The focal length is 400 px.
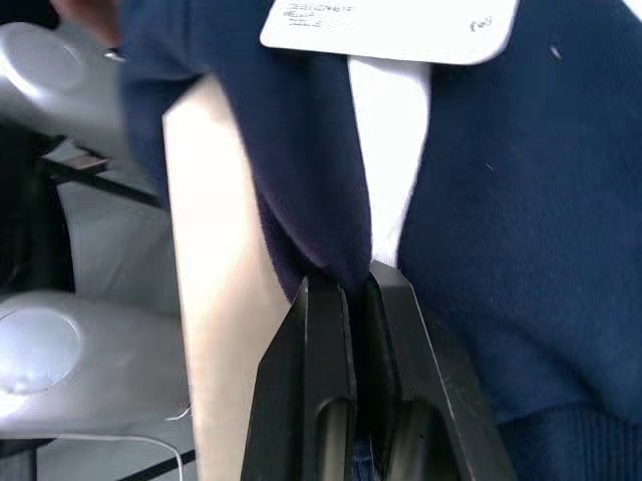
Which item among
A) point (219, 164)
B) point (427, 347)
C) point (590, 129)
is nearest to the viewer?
point (427, 347)

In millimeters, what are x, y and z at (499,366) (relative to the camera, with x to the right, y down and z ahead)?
(39, 27, 84)

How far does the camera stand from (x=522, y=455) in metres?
0.083

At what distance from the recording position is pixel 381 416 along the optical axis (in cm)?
6.4

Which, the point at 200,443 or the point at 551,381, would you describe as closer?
the point at 551,381

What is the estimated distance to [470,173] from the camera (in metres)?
0.093

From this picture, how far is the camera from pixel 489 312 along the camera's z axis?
85mm

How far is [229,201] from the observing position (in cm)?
14.0

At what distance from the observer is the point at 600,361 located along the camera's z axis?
0.258ft

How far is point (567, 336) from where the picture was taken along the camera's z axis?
0.080 meters

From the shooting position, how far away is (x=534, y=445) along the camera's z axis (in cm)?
8.2

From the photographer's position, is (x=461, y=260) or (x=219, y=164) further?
(x=219, y=164)

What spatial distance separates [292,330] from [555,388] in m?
0.057

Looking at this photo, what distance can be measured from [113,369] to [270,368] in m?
0.290

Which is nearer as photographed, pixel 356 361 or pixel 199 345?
pixel 356 361

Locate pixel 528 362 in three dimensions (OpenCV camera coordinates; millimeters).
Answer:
(45, 26, 82)

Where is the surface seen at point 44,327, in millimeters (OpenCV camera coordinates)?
(-204, 66, 294)

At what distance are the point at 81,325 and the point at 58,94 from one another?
209 mm

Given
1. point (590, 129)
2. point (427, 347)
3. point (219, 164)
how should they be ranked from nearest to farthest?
1. point (427, 347)
2. point (590, 129)
3. point (219, 164)

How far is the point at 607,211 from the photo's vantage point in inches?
3.36

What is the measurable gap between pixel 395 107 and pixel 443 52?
1.6cm

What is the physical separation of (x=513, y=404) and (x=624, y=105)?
0.072m
